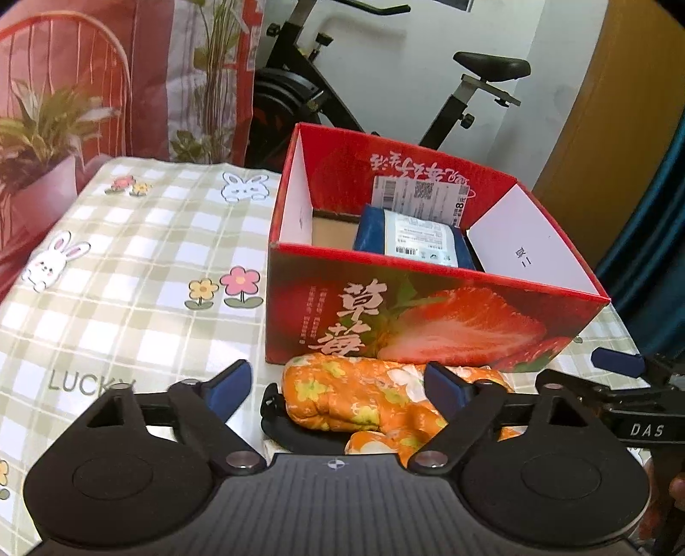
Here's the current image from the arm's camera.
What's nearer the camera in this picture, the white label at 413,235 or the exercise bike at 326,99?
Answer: Out of the white label at 413,235 and the exercise bike at 326,99, closest to the camera is the white label.
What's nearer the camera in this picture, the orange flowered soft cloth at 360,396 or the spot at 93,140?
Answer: Out of the orange flowered soft cloth at 360,396 and the spot at 93,140, closest to the camera is the orange flowered soft cloth at 360,396.
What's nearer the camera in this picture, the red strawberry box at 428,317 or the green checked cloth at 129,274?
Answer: Out of the red strawberry box at 428,317 and the green checked cloth at 129,274, closest to the camera is the red strawberry box.
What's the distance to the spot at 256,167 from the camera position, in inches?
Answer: Along the camera's viewing axis, the spot at 256,167 is 44.0 inches out.
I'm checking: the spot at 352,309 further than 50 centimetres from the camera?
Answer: nope
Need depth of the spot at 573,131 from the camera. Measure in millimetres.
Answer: The camera is separated from the spot at 573,131 by 537 millimetres.
